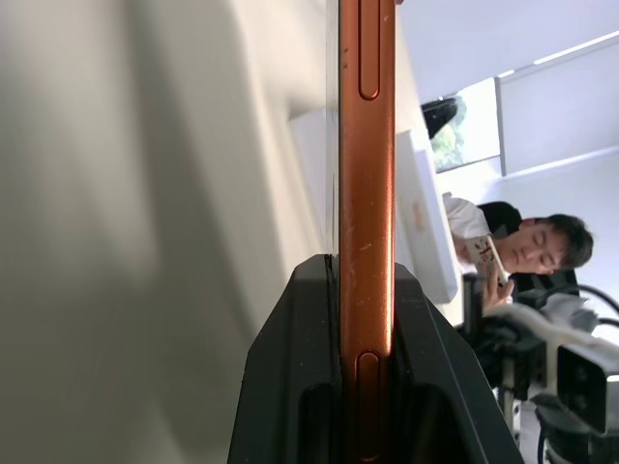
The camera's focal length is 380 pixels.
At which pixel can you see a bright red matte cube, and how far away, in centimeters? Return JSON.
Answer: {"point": null, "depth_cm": null}
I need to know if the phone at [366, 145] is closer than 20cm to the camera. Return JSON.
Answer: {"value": true}
